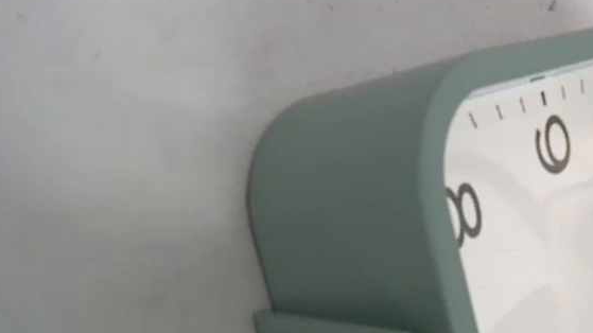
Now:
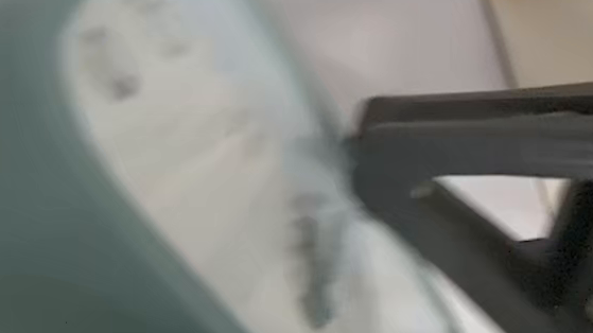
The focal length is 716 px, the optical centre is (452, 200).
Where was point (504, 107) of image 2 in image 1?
moved
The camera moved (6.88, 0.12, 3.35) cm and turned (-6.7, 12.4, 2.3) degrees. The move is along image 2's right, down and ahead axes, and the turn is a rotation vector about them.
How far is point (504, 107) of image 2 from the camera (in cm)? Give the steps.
In image 1: it moved, so can't triangulate
Depth ≈ 17.4 cm
